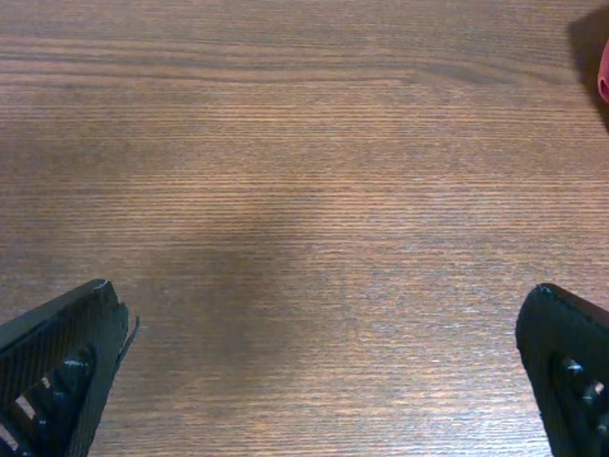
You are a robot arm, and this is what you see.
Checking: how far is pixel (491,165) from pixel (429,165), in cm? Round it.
4 cm.
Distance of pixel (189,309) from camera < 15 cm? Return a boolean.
False
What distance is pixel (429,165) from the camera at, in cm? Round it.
23 cm.
